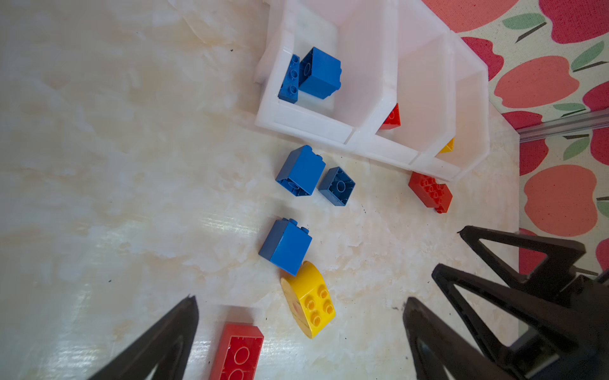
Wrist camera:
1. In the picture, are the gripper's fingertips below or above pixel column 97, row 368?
Above
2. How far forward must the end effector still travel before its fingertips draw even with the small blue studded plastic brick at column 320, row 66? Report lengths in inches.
7.7
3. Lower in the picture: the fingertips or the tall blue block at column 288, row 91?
The fingertips
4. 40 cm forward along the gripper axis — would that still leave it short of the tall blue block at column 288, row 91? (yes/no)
No
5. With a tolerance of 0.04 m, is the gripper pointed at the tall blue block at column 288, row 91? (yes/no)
No
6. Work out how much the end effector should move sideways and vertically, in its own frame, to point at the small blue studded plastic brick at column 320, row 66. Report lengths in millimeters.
21 right, then 93 up
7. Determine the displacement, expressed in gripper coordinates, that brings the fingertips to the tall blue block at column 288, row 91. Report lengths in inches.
0.5 left, then 2.8 up, then 6.9 forward
